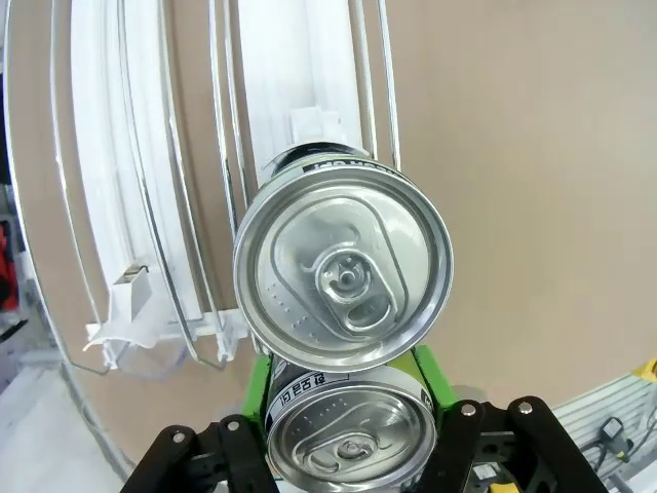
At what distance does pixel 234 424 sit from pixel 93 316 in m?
0.200

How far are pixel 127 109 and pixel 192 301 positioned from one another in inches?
5.21

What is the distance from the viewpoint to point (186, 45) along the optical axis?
186 millimetres

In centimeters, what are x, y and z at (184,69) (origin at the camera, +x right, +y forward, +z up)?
(-9.2, 19.1, 11.9)

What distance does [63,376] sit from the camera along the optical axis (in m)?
1.192

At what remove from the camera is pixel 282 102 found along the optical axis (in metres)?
0.203

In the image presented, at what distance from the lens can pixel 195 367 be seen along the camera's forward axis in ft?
0.852

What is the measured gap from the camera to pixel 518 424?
0.303 ft

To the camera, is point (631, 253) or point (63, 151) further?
point (631, 253)

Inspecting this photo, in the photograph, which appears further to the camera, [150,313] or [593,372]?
[593,372]

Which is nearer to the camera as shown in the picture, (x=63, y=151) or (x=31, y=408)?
(x=63, y=151)

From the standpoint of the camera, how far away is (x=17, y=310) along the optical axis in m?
0.962

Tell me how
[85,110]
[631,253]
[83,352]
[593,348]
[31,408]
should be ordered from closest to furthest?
[85,110] → [83,352] → [631,253] → [593,348] → [31,408]

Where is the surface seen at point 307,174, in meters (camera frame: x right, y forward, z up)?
(-0.006, 0.080, 0.020)

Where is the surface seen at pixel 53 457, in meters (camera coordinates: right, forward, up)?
(-1.099, 1.000, -0.745)

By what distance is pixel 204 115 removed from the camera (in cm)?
20.2

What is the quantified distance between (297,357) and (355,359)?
0.052 feet

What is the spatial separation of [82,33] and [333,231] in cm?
23.5

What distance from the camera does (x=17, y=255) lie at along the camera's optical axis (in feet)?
3.056

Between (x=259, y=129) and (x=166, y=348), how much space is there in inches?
6.67

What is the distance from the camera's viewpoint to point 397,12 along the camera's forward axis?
19.4cm

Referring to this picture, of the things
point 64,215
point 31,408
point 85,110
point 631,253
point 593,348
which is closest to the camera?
point 85,110

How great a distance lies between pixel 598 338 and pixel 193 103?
1.324 ft
